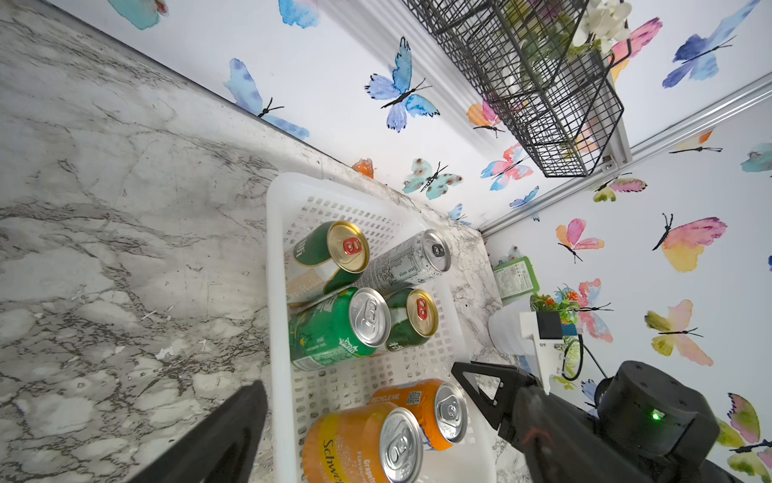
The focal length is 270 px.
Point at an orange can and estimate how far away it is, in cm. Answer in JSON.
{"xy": [363, 445], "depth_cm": 22.5}
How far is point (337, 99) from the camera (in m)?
0.426
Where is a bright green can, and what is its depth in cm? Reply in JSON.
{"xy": [339, 331], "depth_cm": 24.6}
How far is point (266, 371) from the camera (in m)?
0.287
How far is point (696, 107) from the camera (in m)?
0.579
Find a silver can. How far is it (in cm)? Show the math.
Location: (416, 260)
Edges: (392, 248), (412, 285)
Size in pixels = √((412 - 392)² + (285 - 248)²) = 42 px
Real size ≈ 5.2 cm
Depth = focal length · real size / size in pixels = 270 · 5.2 / 42 = 33.4 cm
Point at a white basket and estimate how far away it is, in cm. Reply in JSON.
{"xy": [306, 202], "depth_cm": 29.9}
